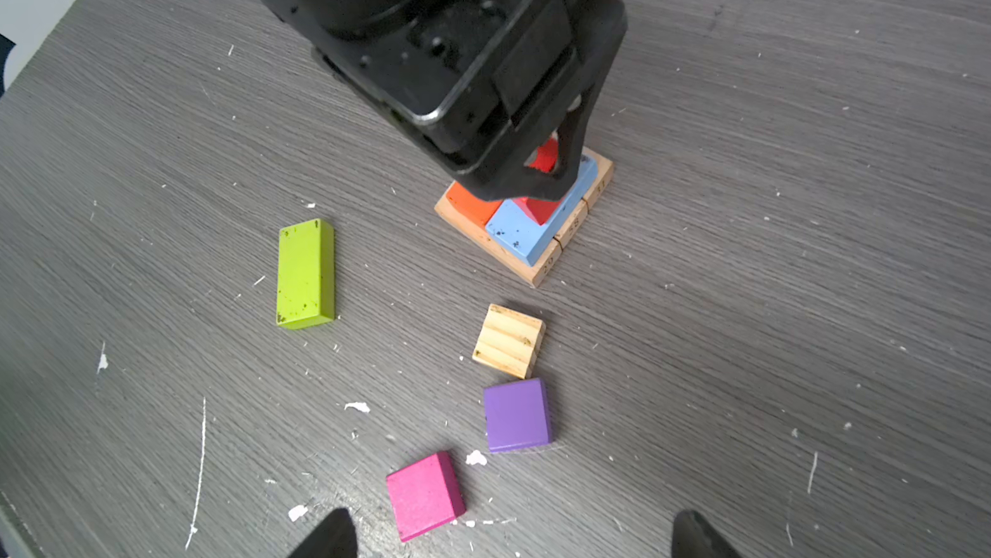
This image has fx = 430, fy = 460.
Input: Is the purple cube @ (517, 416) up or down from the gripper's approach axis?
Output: For pointing at the purple cube @ (517, 416), the required vertical shift in the gripper frame is down.
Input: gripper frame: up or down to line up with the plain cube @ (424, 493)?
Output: To aim directly at the plain cube @ (424, 493), the end effector must shift, in its own frame, down.
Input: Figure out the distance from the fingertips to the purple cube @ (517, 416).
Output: The distance separating the purple cube @ (517, 416) from the fingertips is 11.3 centimetres.
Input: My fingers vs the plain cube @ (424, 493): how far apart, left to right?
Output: Relative to the jaws, the side-to-side position of the plain cube @ (424, 493) is 4.3 centimetres left.
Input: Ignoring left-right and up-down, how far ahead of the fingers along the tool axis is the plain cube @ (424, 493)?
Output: The fingertips would draw even with the plain cube @ (424, 493) after a forward move of 8.1 centimetres.
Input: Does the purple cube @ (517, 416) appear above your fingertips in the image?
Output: Yes.
